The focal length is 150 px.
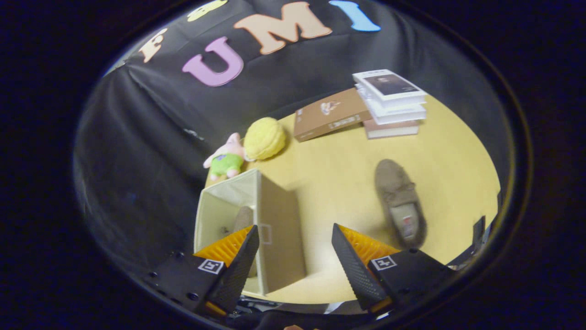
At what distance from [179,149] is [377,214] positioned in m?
1.037

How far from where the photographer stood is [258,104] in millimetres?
771

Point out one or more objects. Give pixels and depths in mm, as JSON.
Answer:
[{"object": "plush toys", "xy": [247, 149], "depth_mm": 505}, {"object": "desk", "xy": [339, 174], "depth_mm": 396}, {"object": "storage box", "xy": [279, 229], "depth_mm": 267}]

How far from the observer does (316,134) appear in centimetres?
48.6

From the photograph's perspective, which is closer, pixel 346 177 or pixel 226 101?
pixel 346 177

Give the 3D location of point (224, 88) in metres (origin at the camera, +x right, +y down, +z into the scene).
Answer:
(-0.407, -0.534, 0.653)

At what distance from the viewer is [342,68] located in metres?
0.577

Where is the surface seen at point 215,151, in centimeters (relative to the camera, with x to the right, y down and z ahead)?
(-58.9, -16.5, 96.8)

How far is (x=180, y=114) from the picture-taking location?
69.5cm

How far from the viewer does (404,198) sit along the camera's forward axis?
0.213 metres

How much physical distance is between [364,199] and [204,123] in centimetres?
99.3

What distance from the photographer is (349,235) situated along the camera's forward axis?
114 mm

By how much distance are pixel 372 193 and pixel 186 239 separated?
0.885 meters

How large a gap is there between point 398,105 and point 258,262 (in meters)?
0.530

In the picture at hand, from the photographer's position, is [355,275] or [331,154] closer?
[355,275]

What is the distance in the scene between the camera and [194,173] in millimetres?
794

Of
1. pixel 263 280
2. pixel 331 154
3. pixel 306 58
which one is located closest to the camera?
pixel 263 280

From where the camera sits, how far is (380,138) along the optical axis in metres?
0.391
